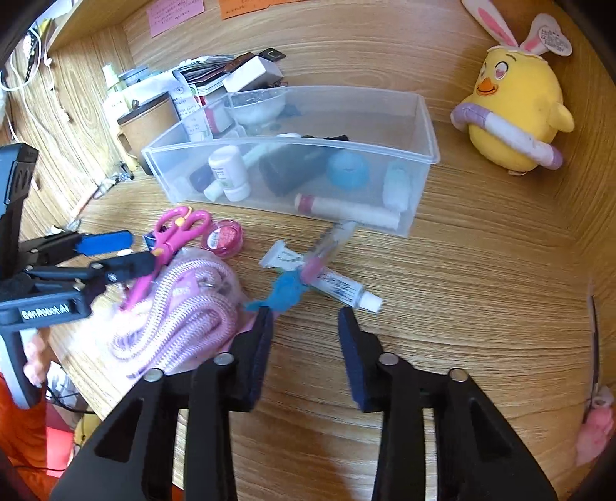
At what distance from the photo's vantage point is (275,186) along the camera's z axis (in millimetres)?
177

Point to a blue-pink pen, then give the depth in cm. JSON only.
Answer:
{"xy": [308, 270], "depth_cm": 14.3}

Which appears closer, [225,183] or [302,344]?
[302,344]

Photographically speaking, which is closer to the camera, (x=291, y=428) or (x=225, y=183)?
(x=291, y=428)

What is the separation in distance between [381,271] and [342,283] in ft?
0.11

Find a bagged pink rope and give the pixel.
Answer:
(185, 316)

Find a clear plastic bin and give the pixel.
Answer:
[424, 127]

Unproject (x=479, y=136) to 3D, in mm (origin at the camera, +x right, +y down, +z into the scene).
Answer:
(211, -144, 200)

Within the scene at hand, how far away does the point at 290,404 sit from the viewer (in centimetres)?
11.3

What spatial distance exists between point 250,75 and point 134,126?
0.18 metres

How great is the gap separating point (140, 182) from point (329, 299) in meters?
0.36

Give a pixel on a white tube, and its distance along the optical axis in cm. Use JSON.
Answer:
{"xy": [339, 285], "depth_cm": 14.3}

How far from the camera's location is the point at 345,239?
172mm

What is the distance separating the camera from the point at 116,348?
0.374 feet

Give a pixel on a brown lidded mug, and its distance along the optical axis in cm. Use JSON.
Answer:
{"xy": [146, 120], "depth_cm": 23.2}

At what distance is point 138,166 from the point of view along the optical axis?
34.9cm

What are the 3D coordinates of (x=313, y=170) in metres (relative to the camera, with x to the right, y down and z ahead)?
(0.007, -0.057, 0.151)

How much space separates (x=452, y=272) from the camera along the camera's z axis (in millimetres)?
148

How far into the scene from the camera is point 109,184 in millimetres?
329

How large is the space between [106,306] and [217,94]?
339 mm

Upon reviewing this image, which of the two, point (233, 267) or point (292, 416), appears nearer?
point (292, 416)

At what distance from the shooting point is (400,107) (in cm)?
21.2

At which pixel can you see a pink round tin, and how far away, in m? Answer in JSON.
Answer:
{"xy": [223, 239], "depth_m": 0.182}
